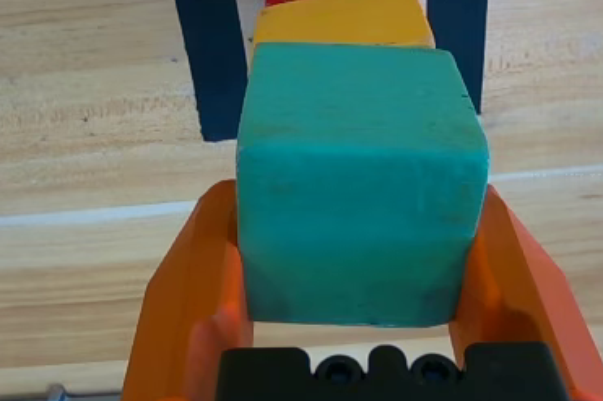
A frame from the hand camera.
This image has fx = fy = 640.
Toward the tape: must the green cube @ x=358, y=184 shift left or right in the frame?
Left.

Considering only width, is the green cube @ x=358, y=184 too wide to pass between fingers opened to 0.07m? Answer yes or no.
No.

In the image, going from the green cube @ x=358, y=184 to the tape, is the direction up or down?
Up.

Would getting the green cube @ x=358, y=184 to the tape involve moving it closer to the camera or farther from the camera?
Farther.

